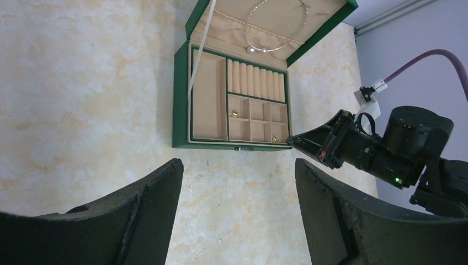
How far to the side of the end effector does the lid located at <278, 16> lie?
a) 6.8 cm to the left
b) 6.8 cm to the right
b
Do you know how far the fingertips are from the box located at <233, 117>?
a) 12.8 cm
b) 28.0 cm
b
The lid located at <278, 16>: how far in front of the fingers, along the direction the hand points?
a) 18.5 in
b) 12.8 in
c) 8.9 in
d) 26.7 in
b
